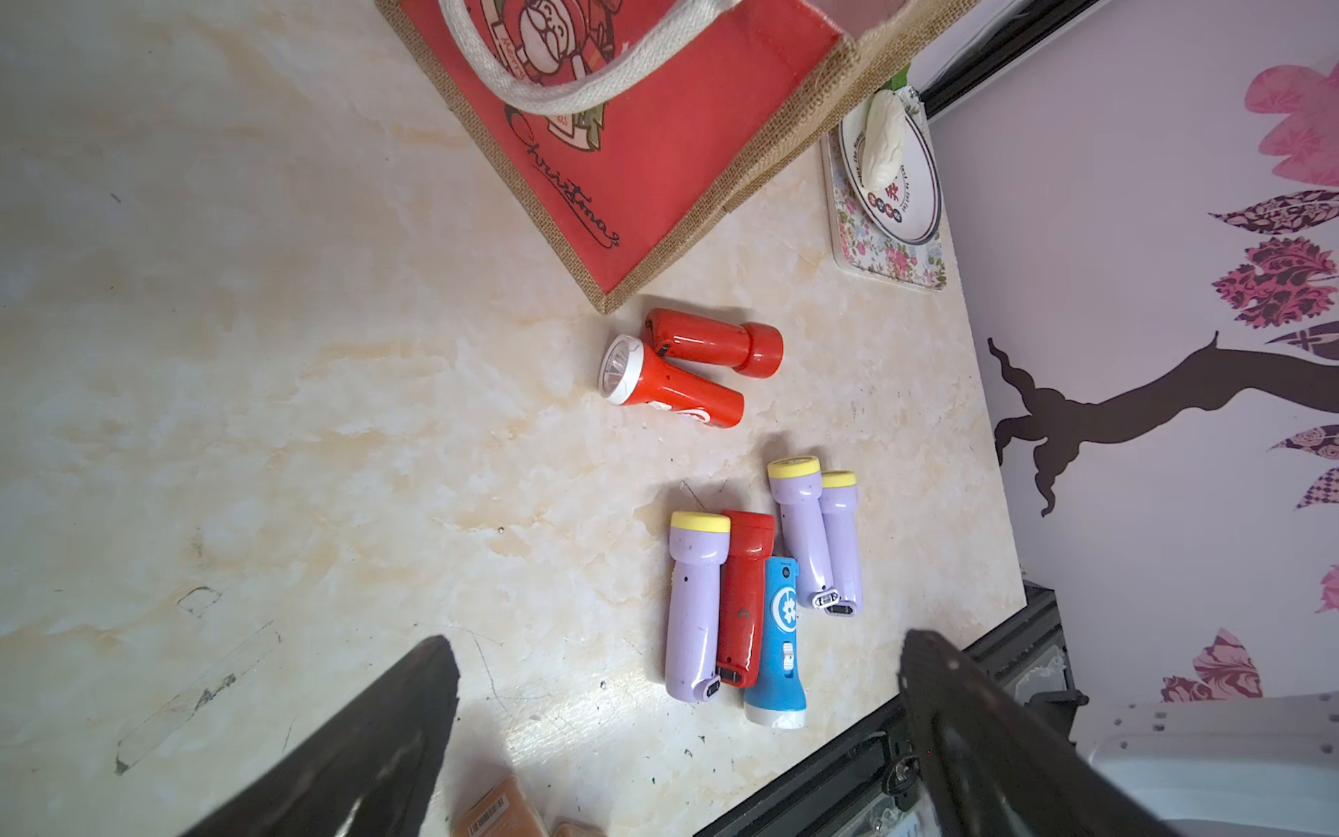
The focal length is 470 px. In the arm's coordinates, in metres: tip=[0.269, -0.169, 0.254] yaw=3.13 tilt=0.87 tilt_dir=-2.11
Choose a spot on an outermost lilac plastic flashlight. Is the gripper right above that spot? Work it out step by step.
Outermost lilac plastic flashlight: at (699, 533)
Where the gripper would land: (481, 573)
Offset right in the image ≈ 0.142 m
Offset up in the image ≈ 0.023 m
Image right, in the arm's axes = (cos(yaw), sin(yaw)) = (cos(3.13), sin(3.13)) = (-1.000, 0.012)
Image up, in the arm's axes = (-sin(yaw), cos(yaw)) = (-0.012, -1.000)
Move = offset right × image right + offset up × image up = 0.142 × (-1.000, 0.012) + 0.023 × (-0.012, -1.000) = (-0.142, -0.021) m
New position = tip + move = (0.269, -0.169) + (-0.142, -0.021) = (0.127, -0.190) m
Length of the move = √((-0.142)² + (-0.021)²) = 0.144 m
Lined up (within 0.02 m)? 0.144 ≥ 0.02, so no
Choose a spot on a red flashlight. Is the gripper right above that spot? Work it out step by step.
Red flashlight: at (681, 335)
Where the gripper would land: (481, 573)
Offset right in the image ≈ 0.126 m
Offset up in the image ≈ 0.163 m
Image right, in the arm's axes = (cos(yaw), sin(yaw)) = (cos(3.13), sin(3.13)) = (-1.000, 0.012)
Image up, in the arm's axes = (-sin(yaw), cos(yaw)) = (-0.012, -1.000)
Move = offset right × image right + offset up × image up = 0.126 × (-1.000, 0.012) + 0.163 × (-0.012, -1.000) = (-0.128, -0.161) m
New position = tip + move = (0.269, -0.169) + (-0.128, -0.161) = (0.141, -0.330) m
Length of the move = √((-0.128)² + (-0.161)²) = 0.206 m
Lined up (within 0.02 m)? 0.206 ≥ 0.02, so no
